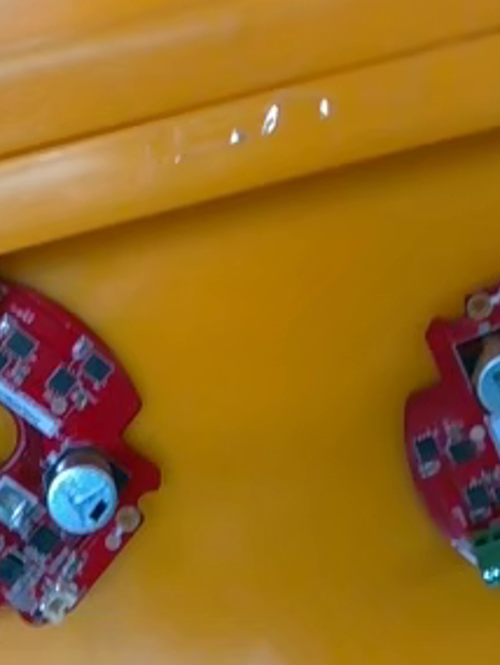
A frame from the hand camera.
Q: Say the depth of the spot at pixel 106,633.
[a] 9.7 inches
[b] 20.7 inches
[c] 14.1 inches
A: a
Q: Does the spot at pixel 248,134 appear deeper in the image than the spot at pixel 384,404?
[a] No
[b] Yes
A: a
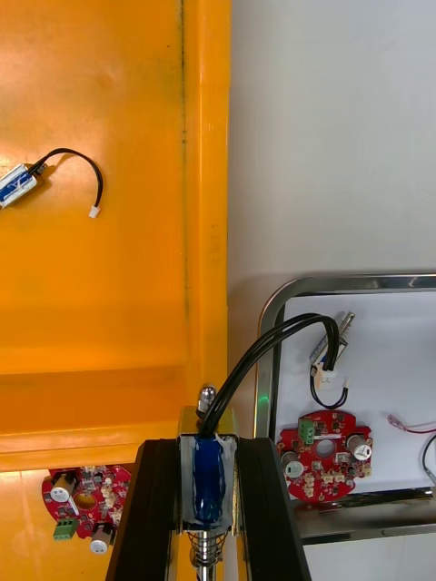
Q: Say the depth of the spot at pixel 245,320.
[a] 17.0 inches
[b] 11.4 inches
A: b
Q: Does the spot at pixel 402,439 appear deeper in the image than the spot at pixel 246,73?
[a] No
[b] Yes
A: b
